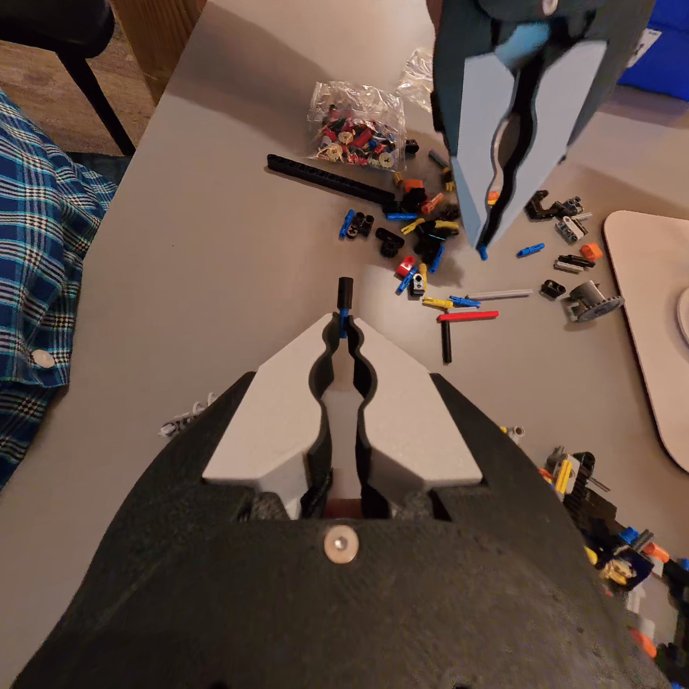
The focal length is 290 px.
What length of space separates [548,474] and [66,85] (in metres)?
1.91

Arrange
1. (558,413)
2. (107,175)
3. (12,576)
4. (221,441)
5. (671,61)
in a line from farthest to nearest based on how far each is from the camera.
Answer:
(671,61) → (107,175) → (558,413) → (12,576) → (221,441)

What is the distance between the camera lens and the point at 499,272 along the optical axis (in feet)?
0.76

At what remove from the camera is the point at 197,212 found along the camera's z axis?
208mm

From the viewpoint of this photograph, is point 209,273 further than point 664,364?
No

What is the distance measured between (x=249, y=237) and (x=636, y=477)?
1.032 ft

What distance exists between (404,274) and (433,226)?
0.05 meters

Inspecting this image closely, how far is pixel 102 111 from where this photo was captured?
53.9 centimetres

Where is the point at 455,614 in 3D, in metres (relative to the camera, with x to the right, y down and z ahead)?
(0.016, 0.039, 0.042)

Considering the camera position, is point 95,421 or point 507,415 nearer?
point 95,421

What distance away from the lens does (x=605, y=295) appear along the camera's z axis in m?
0.24

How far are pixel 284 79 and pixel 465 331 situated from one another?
274mm

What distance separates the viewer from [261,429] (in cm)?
7.5

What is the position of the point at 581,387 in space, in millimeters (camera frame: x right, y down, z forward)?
(172, 31, 211)

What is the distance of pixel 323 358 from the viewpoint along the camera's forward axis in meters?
0.10

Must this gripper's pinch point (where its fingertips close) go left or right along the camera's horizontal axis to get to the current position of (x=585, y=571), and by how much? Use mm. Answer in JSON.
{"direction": "right", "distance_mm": 41}

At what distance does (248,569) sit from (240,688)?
0.01 m

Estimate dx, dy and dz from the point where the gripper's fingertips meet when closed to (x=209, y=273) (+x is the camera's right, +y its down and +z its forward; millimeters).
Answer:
(-92, -33, 43)

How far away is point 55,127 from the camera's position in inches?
42.60

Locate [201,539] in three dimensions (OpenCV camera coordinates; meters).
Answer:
(-0.025, 0.034, 0.050)

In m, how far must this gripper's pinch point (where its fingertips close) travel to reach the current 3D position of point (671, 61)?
0.47

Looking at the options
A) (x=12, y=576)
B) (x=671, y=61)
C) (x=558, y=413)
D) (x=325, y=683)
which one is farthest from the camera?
(x=671, y=61)

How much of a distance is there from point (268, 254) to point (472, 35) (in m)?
0.16

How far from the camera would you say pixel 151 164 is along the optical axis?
215 millimetres

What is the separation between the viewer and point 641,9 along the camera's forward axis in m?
0.13

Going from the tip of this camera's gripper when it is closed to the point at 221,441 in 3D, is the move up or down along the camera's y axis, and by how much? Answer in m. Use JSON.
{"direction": "down", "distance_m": 0.039}

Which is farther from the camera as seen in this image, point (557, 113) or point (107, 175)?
point (107, 175)
